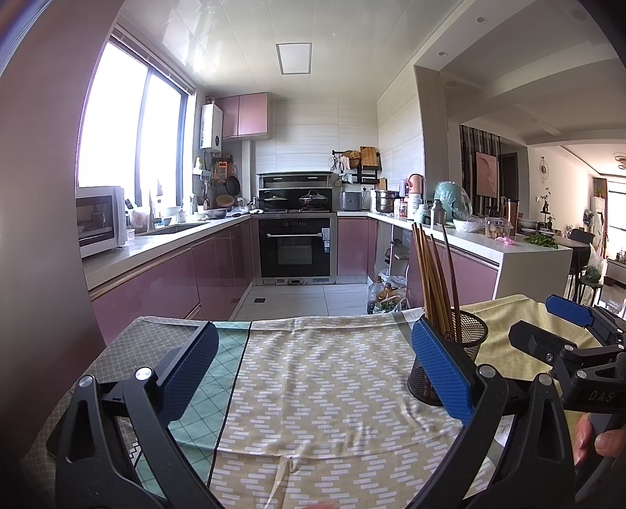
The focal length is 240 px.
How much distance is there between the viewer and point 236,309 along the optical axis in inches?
76.50

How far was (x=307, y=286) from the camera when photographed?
2612 millimetres

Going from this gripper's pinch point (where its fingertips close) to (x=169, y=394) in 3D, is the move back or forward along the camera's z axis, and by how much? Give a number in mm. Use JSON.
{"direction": "back", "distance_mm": 69}

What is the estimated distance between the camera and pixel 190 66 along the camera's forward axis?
1.53 meters

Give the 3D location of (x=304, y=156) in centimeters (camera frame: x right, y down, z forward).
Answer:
(-12.9, -123.2, 287.6)

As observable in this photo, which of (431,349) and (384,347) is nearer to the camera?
(431,349)

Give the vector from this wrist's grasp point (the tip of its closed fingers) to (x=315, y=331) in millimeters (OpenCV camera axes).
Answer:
(2, 102, 280)

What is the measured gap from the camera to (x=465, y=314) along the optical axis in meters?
0.26

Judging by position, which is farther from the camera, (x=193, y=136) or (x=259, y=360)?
(x=193, y=136)

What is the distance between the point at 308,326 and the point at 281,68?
2.46 meters

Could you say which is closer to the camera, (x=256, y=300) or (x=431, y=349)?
(x=431, y=349)

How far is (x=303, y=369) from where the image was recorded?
31.5 cm

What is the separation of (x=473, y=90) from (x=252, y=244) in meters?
3.21

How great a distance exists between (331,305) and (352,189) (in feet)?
5.04

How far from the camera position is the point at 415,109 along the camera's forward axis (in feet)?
5.65

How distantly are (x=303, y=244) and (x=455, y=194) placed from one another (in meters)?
1.59

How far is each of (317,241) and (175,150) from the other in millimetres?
1821

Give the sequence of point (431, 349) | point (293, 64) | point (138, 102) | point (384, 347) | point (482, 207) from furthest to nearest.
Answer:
point (482, 207) → point (293, 64) → point (138, 102) → point (384, 347) → point (431, 349)

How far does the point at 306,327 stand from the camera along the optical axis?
0.42m

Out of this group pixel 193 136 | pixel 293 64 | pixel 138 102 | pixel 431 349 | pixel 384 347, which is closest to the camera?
pixel 431 349

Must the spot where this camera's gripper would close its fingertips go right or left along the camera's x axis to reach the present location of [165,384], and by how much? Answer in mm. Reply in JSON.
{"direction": "left", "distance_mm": 50}

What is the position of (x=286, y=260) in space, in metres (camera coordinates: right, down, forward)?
(-0.301, 0.074, 2.599)

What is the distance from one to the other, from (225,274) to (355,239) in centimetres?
143.5

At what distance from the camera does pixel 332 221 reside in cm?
250.2

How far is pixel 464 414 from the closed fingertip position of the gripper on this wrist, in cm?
9.3

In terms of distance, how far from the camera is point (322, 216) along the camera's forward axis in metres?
2.50

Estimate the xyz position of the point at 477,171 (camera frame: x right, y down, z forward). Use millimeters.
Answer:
(2519, -1271, 2964)
